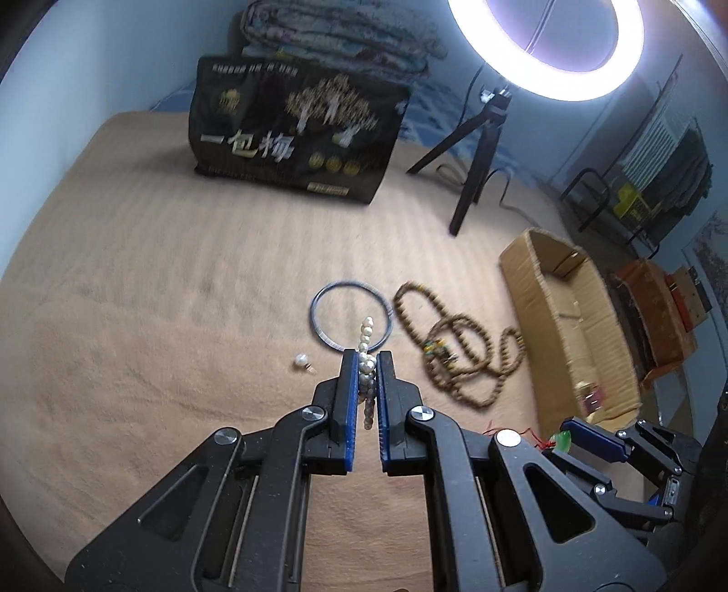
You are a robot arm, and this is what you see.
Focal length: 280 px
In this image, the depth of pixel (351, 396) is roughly 8.9cm.
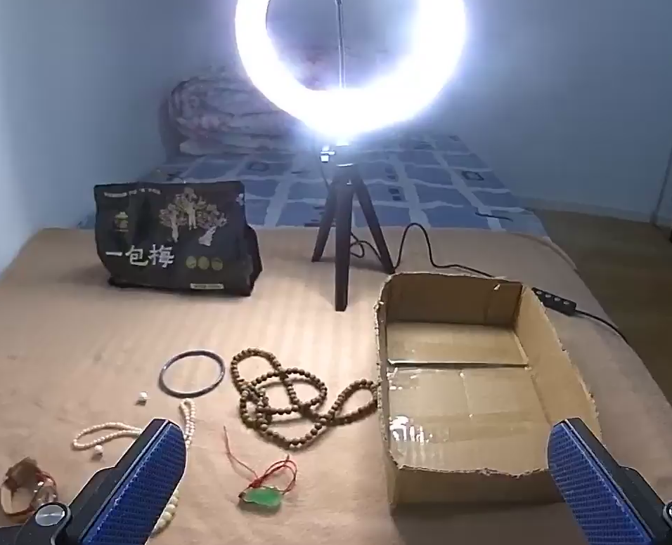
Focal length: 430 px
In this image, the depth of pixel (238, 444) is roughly 34.8cm.
